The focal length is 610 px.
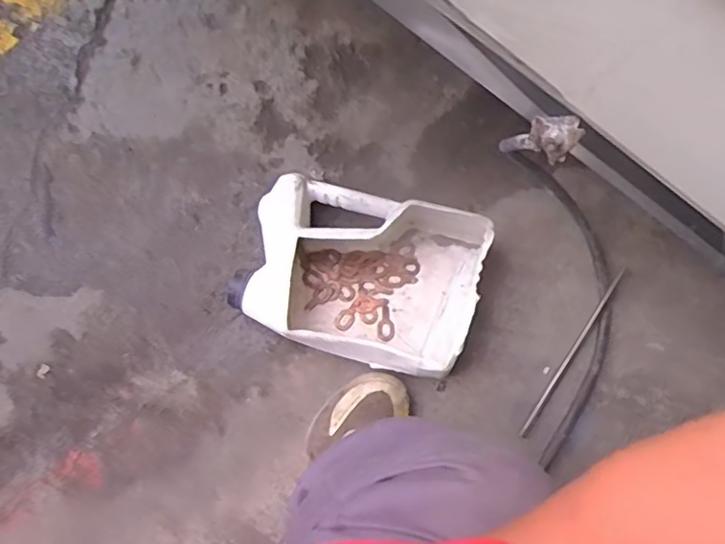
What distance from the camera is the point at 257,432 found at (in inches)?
31.09

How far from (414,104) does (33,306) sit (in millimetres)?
578

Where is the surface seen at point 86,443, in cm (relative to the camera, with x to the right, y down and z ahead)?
(-36.2, 22.6, 79.7)

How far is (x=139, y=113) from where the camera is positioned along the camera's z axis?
855 mm

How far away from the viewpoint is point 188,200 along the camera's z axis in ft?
2.68

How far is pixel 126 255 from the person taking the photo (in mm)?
828

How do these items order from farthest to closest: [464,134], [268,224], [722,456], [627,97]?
[464,134], [268,224], [627,97], [722,456]

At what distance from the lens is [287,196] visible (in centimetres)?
75.6

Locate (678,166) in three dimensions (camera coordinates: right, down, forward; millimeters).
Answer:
(237, -79, 455)

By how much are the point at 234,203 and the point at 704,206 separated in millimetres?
565

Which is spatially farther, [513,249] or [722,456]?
[513,249]

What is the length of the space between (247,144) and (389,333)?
1.066 feet

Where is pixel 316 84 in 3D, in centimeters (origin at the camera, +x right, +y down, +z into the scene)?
(-6.5, -26.6, 86.3)

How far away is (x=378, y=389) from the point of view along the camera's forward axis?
29.01 inches

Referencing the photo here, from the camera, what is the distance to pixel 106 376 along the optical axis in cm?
80.2

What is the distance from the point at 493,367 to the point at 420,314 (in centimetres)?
11.6

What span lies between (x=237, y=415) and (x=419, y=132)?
457mm

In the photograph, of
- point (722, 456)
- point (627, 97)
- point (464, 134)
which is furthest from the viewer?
point (464, 134)

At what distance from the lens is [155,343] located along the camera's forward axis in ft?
2.58

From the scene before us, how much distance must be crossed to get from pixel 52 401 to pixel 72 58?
1.563ft

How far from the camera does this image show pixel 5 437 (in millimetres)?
775

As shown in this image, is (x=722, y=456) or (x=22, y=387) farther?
(x=22, y=387)

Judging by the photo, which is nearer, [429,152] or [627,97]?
[627,97]
